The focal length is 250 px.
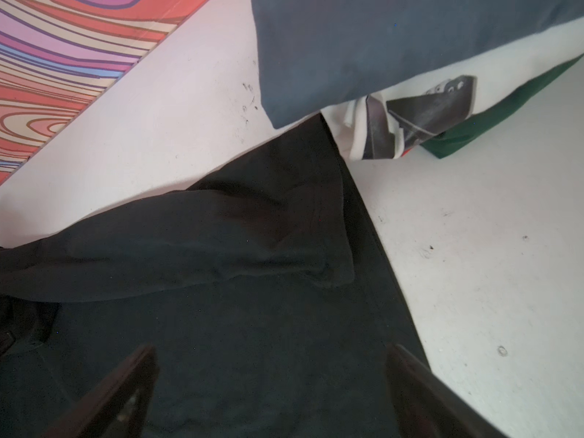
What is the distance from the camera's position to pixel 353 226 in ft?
0.706

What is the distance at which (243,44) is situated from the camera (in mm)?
290

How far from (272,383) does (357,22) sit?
9.77 inches

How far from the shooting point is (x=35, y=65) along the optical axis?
12.97 inches

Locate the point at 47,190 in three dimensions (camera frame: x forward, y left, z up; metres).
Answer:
(0.371, 0.407, 0.045)

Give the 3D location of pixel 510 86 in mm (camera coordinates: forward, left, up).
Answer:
(152, -122, 70)

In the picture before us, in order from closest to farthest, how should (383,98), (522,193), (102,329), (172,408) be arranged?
1. (383,98)
2. (522,193)
3. (172,408)
4. (102,329)

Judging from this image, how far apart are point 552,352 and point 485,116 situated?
143mm

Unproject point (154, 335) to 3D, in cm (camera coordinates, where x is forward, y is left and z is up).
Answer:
(25.8, 15.2, -12.1)

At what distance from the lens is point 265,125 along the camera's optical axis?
26.2 cm

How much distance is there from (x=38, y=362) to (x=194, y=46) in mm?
461

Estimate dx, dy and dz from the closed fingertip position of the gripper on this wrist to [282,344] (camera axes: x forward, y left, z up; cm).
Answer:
(12.4, -0.1, -5.4)

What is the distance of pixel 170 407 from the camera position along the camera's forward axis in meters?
0.238

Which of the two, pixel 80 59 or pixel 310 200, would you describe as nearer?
pixel 310 200

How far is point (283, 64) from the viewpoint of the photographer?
5.57 inches

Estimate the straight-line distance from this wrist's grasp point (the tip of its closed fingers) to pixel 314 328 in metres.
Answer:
0.127

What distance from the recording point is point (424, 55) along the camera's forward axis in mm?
130

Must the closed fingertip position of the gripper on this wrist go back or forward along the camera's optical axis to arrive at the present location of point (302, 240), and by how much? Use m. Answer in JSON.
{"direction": "forward", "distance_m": 0.104}

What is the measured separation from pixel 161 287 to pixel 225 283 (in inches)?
3.05

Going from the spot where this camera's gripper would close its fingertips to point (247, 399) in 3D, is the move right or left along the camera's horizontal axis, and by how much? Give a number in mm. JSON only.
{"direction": "left", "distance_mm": 31}

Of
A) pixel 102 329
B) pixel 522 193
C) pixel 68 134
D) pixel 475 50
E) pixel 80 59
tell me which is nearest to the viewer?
pixel 475 50

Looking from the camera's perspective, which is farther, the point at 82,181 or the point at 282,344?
the point at 82,181

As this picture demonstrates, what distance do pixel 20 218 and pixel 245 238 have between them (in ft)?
1.535

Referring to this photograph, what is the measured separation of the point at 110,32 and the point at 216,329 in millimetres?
418

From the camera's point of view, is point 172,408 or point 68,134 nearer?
point 172,408

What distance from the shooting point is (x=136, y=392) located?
0.076 metres

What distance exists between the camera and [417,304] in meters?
0.194
